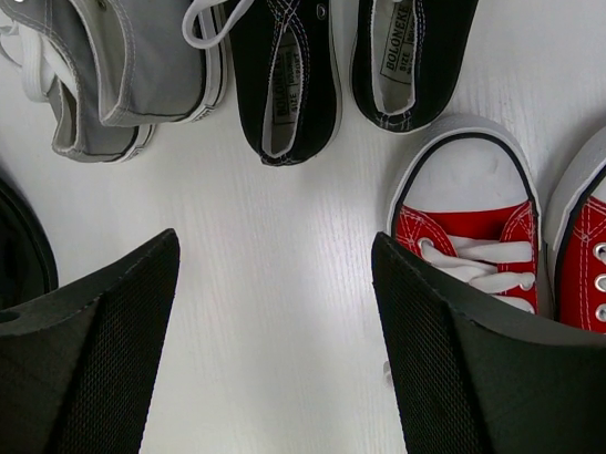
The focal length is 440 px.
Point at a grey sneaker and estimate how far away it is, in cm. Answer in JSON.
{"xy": [57, 66], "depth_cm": 26.2}
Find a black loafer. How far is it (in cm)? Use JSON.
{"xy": [417, 19], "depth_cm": 21.7}
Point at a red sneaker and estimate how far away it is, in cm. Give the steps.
Position in the image: (463, 210)
Edge pixels: (403, 164), (537, 231)
Apparent size = sqrt((537 - 403)^2 + (231 - 164)^2) = 150 px
Actual size ≈ 8.1 cm
Depth = focal length * actual size / apparent size = 440 * 8.1 / 150 = 23.8 cm
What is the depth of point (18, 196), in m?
0.355
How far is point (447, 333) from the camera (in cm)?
8.2
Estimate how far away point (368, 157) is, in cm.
28.8
